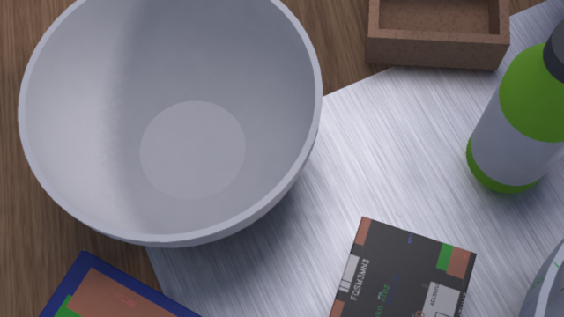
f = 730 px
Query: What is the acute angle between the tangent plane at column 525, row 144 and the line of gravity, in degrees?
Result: 0
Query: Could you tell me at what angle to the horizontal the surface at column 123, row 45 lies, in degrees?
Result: 63
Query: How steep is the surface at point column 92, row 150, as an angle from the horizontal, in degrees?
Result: 53
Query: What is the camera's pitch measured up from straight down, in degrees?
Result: 21
